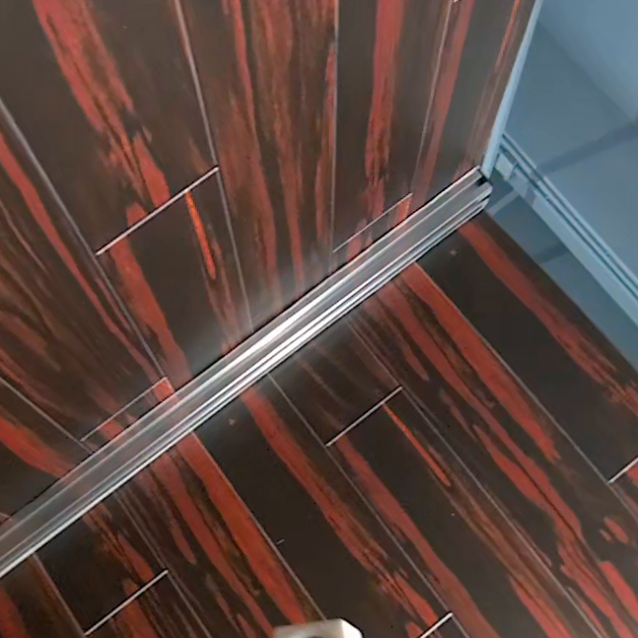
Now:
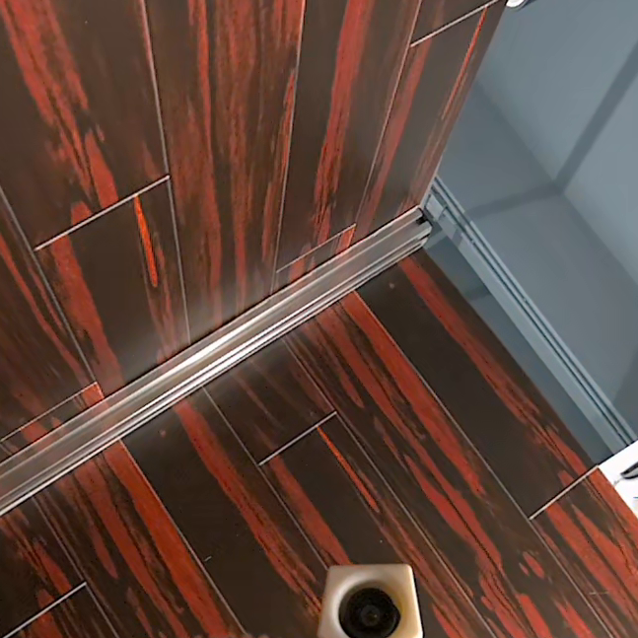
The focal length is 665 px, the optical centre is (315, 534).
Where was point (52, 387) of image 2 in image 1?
[124, 385]
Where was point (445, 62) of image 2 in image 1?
[493, 13]
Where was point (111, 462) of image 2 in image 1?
[185, 454]
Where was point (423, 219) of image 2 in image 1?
[483, 180]
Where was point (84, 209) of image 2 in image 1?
[138, 210]
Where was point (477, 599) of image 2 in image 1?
[556, 568]
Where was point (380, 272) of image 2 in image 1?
[440, 240]
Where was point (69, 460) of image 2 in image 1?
[146, 453]
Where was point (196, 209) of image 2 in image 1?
[247, 197]
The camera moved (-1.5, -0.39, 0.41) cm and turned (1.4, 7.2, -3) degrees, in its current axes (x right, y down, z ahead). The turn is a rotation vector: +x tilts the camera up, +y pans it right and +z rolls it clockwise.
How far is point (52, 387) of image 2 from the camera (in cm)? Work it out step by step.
In image 1: (124, 385)
Lens distortion: small, but non-square pixels can throw off triangulation
Depth by eye ~ 63.6 cm
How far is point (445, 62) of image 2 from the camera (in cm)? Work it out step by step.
In image 1: (493, 13)
Lens distortion: small, but non-square pixels can throw off triangulation
Depth by eye ~ 58.6 cm
